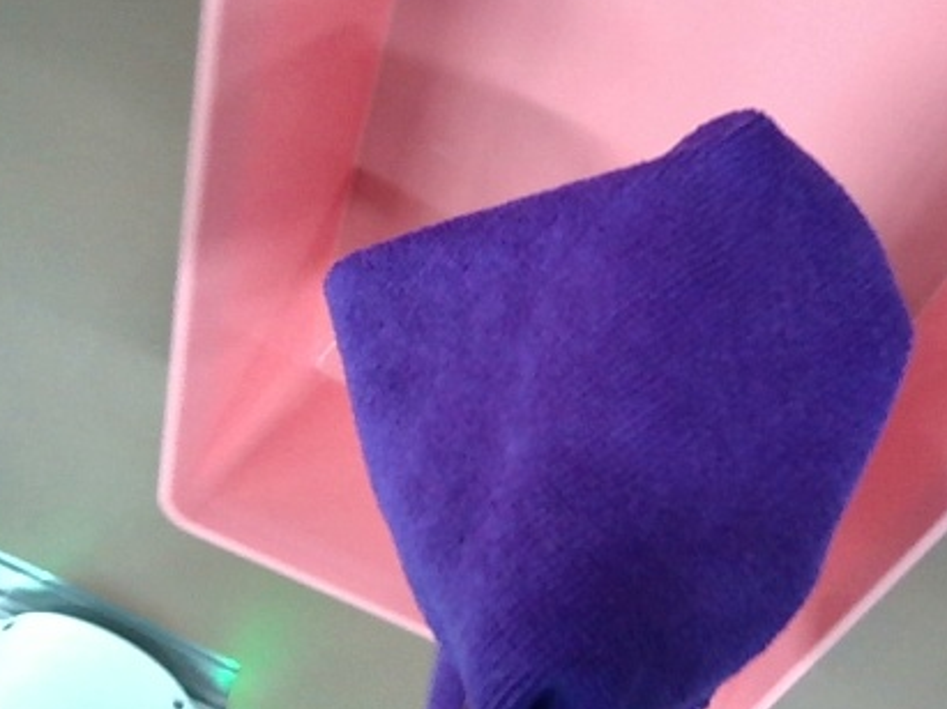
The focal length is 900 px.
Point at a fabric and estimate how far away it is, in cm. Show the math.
Pixel: (625, 378)
Endpoints: (410, 584), (890, 407)
Size in the image = √((890 - 410)² + (584 - 407)²) = 512 px
Physical size ≈ 8.2 cm
Distance = focal length × physical size / size in the image = 900 × 8.2 / 512 = 14.4 cm
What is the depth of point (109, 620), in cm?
59.3
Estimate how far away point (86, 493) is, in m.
0.513
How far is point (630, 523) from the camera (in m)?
0.131
